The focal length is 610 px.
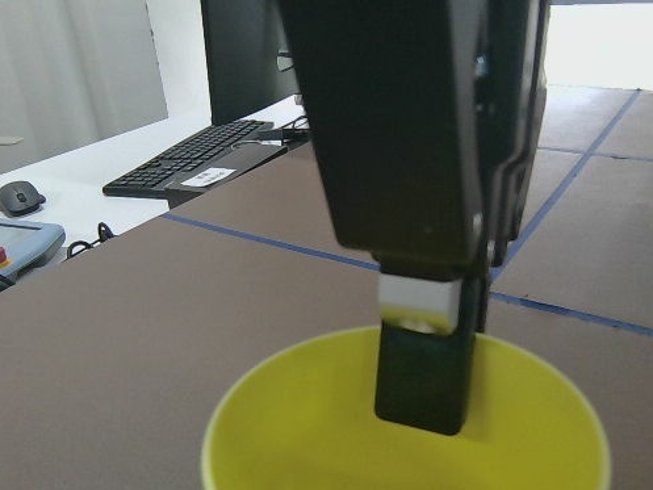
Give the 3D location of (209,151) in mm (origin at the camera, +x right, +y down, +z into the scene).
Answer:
(-224, -180, 1188)

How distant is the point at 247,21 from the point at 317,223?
0.402m

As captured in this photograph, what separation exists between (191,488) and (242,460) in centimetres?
23.8

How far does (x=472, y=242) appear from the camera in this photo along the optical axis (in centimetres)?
12.9

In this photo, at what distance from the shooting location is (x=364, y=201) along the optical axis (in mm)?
123

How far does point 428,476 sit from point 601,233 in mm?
511

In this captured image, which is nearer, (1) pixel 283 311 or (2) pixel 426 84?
(2) pixel 426 84

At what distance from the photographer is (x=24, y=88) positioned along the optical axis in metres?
2.253

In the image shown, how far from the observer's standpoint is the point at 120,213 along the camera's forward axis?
980mm

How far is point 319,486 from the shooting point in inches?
6.33

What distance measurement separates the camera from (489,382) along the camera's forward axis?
0.155 meters

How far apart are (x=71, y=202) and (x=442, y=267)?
3.322 feet

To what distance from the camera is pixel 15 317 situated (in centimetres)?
55.0

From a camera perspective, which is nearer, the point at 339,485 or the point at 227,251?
the point at 339,485

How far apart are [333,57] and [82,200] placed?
1033 millimetres

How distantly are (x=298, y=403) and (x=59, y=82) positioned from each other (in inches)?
91.99

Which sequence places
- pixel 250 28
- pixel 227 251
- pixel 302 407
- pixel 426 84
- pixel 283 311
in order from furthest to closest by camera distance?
pixel 250 28
pixel 227 251
pixel 283 311
pixel 302 407
pixel 426 84

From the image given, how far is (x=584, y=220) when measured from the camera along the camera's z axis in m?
0.634

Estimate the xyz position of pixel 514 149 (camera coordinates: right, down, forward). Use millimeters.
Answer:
(43, -22, 138)

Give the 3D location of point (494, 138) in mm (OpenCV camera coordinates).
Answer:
(37, -24, 134)

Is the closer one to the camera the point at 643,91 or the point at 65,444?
the point at 65,444

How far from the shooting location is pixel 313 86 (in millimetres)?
110

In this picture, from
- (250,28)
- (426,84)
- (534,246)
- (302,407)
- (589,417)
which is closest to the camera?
(426,84)
